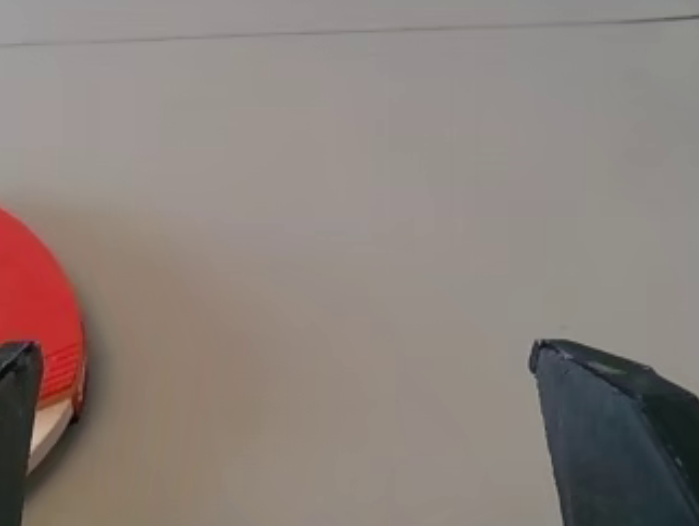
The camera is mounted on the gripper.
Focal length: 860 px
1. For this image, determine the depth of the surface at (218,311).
24.0 cm.
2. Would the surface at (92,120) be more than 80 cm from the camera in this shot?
No.
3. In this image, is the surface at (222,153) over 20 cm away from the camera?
Yes.
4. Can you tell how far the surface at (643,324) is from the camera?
25.2 cm.
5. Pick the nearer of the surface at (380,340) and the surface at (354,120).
The surface at (380,340).
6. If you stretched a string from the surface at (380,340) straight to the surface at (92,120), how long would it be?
16.6 cm.
